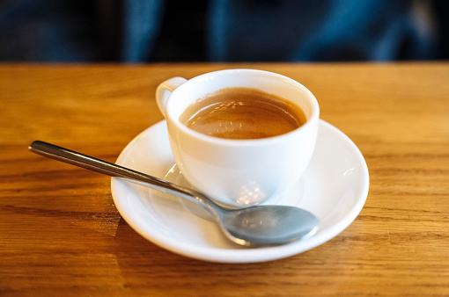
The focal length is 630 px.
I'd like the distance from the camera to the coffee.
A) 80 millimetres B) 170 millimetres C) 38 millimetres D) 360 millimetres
D)

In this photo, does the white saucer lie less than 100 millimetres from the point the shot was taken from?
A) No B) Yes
A)

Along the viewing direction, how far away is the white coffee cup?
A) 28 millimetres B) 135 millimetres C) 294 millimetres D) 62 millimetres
C)

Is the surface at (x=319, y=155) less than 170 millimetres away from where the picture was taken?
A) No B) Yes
A)

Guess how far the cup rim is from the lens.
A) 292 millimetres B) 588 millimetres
A)

